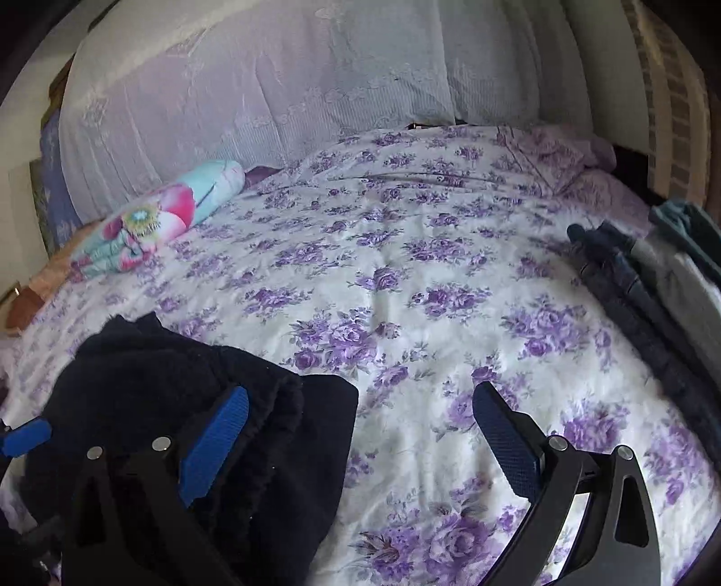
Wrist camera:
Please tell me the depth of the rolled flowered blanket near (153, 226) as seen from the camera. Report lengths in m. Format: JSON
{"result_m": 0.406}
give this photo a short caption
laundry on a purple floral bed
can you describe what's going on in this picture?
a bed is covered with a white sheet that has purple flowers all over it, with a dark, fuzzy-looking piece of fabric at the front left and some folded clothes on the right. a rolled-up turquoise and pink flowered cloth lies toward the back left, and pale lacy fabric hangs behind the bed. two black gripper fingers with blue pads poke in from the bottom.
